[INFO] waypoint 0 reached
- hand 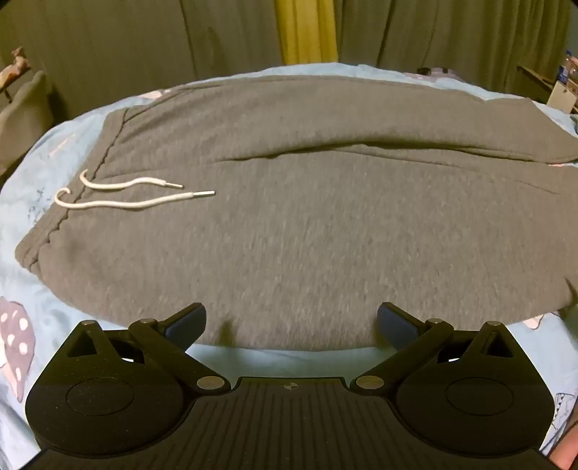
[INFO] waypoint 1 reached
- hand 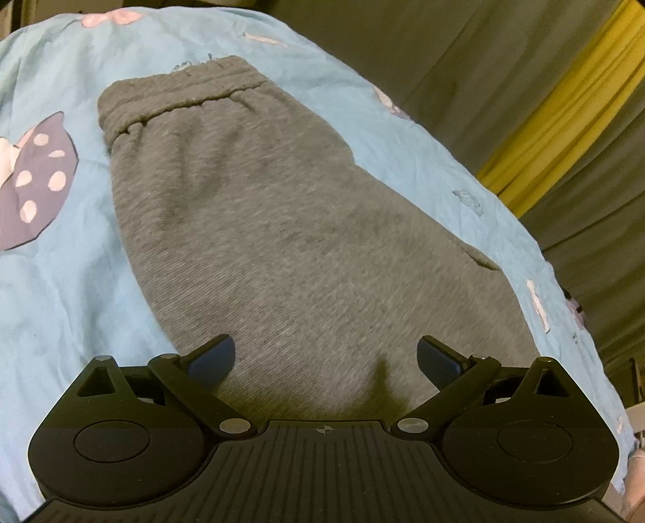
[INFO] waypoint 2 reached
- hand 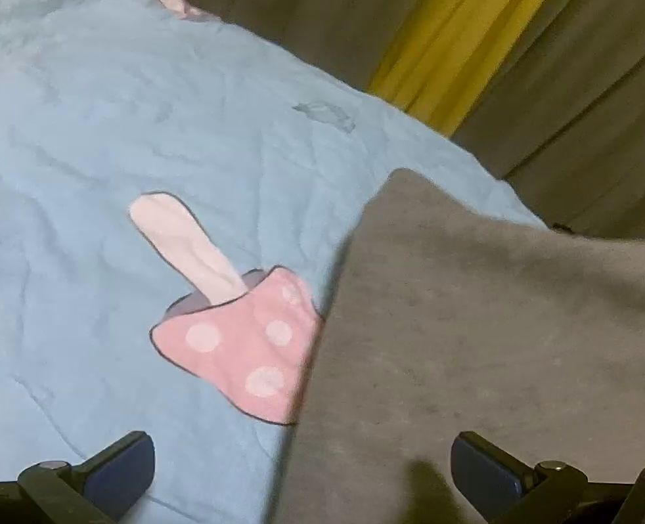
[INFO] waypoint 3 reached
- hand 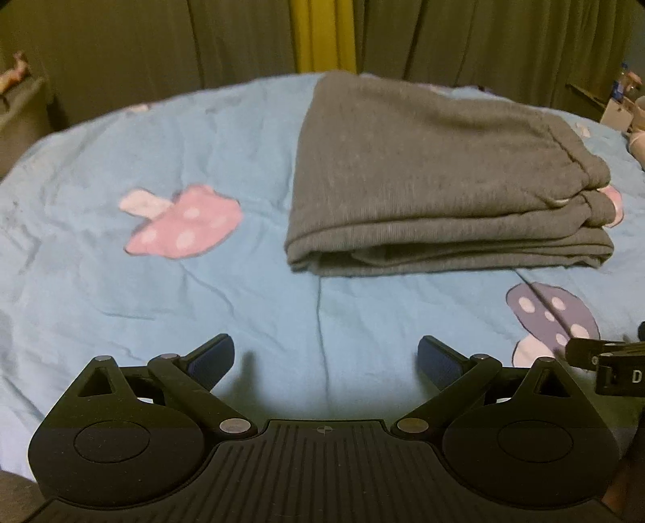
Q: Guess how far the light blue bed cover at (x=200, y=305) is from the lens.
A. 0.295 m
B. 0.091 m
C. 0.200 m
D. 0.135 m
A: C.
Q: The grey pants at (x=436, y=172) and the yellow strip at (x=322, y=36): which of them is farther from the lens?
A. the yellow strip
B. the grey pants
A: A.
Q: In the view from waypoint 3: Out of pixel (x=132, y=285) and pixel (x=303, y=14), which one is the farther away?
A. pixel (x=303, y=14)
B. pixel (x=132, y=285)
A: A.
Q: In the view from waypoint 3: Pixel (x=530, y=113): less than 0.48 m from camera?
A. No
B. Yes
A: B.
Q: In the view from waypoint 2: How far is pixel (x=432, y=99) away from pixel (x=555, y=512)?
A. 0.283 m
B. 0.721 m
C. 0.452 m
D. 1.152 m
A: D.
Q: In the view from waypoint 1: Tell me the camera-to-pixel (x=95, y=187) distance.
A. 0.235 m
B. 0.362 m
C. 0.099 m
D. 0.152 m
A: D.
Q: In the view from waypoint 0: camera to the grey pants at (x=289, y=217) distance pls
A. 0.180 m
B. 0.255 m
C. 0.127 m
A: B.
